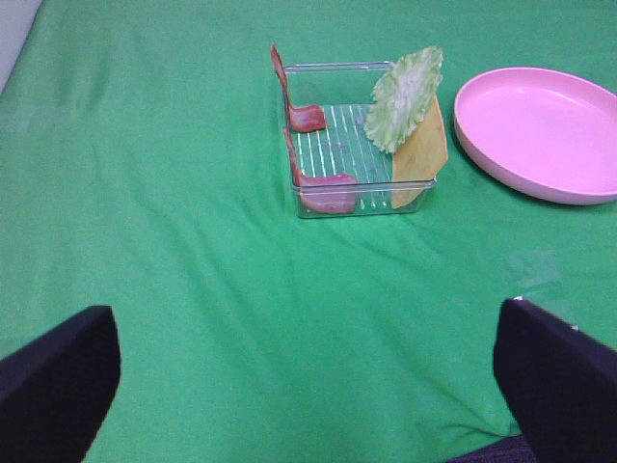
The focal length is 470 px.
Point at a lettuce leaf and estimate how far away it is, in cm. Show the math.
Position in the image: (403, 92)
Endpoints: (378, 147), (424, 48)
Apparent size = sqrt((424 - 378)**2 + (147 - 48)**2) = 109 px
True size ~ 11.3 cm
Distance from the camera = focal length * true size / apparent size = 470 * 11.3 / 109 = 48.7 cm
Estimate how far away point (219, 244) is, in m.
0.435
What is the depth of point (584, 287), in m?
0.421
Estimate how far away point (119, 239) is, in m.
0.435
